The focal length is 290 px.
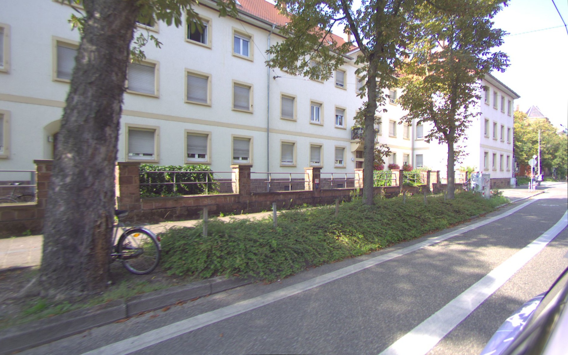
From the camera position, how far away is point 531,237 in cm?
688

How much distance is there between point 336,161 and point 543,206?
12554mm

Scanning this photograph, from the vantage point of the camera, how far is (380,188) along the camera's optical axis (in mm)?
15547

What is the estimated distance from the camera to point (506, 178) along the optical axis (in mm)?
31436

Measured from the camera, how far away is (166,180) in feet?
29.4

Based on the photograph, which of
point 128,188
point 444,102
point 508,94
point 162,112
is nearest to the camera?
point 128,188

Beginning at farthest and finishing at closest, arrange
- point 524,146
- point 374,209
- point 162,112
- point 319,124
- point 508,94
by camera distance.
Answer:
1. point 524,146
2. point 508,94
3. point 319,124
4. point 162,112
5. point 374,209

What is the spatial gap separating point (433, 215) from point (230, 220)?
594 centimetres

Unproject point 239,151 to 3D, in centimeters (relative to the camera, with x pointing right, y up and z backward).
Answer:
(-237, 130, -1722)

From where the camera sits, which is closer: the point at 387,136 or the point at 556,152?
the point at 387,136

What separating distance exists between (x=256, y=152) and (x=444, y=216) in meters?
11.2

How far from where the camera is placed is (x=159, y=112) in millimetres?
14093

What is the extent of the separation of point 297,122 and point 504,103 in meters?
24.9

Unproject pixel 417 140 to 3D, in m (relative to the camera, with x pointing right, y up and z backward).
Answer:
(14.31, 3.33, -30.66)

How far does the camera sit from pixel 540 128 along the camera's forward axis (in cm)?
6347

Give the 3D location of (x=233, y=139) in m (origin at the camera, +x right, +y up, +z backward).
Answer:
(-2.68, 1.89, -16.77)

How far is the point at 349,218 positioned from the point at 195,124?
11.0 m

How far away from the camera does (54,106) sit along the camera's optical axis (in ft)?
37.6

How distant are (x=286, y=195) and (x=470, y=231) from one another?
19.8 ft

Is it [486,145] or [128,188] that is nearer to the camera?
[128,188]

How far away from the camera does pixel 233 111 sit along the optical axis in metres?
16.7

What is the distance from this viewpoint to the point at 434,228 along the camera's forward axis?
26.9 feet

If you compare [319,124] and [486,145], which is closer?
[319,124]
